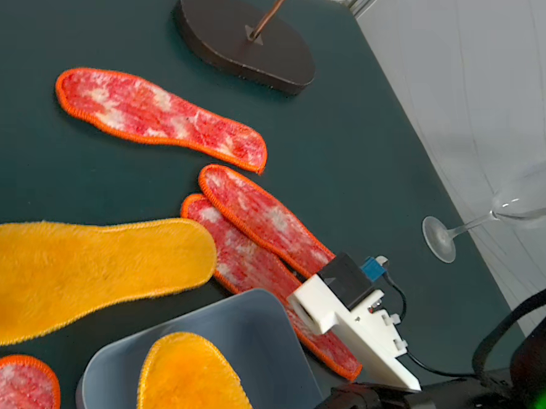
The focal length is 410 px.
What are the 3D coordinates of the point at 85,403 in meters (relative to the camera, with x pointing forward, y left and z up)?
(0.249, 0.124, -0.123)

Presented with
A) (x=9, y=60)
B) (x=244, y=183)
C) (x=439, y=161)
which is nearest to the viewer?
(x=9, y=60)

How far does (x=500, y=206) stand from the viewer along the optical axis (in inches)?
24.05

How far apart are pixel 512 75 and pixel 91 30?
631 millimetres

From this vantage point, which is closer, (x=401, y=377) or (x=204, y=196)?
(x=401, y=377)

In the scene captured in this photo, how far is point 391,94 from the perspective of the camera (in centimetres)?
80.3

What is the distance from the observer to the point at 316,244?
18.91 inches

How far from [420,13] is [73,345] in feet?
2.555

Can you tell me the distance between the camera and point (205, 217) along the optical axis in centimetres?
39.4

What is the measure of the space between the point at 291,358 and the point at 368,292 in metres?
0.123

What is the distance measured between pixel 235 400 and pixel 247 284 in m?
0.139

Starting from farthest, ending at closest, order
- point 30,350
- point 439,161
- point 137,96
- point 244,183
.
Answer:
1. point 439,161
2. point 244,183
3. point 137,96
4. point 30,350

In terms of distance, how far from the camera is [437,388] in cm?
26.5

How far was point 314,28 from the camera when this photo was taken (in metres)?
0.728

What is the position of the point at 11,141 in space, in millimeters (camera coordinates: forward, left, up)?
(303, 211, 49)

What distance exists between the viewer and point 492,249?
76.4cm

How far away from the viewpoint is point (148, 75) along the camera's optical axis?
435 mm

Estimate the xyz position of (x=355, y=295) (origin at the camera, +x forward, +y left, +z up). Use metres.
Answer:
(0.266, -0.047, -0.053)

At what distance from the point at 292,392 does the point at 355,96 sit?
48.5cm

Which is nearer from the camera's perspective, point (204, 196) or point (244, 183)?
point (204, 196)

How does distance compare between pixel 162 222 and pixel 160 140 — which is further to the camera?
pixel 160 140

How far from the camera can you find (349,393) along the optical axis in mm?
261
